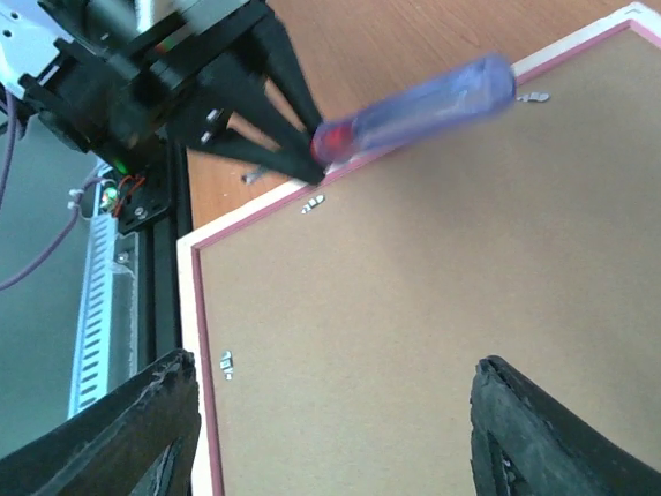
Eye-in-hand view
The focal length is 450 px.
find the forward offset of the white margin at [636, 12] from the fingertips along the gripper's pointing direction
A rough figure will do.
Approx. 13 inches.
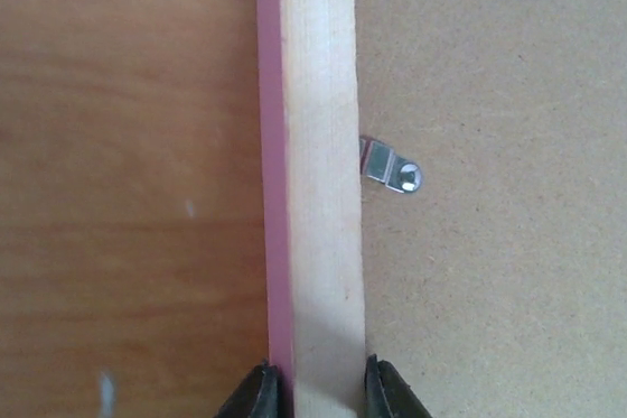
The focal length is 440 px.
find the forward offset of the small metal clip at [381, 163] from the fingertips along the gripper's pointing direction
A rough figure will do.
Approx. 1 inch.
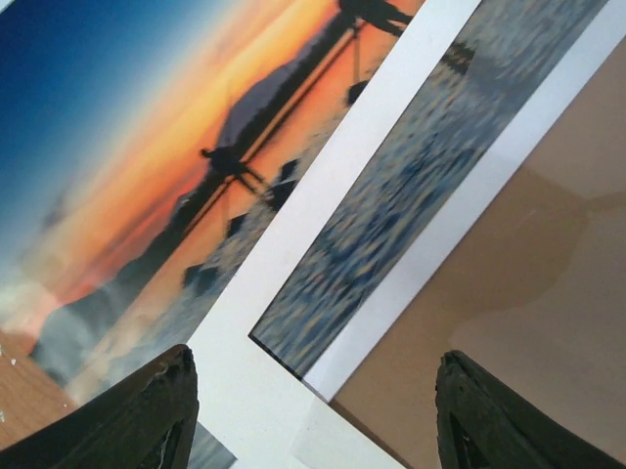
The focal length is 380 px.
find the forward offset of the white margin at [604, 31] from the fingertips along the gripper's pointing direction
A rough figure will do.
Approx. 5 inches.
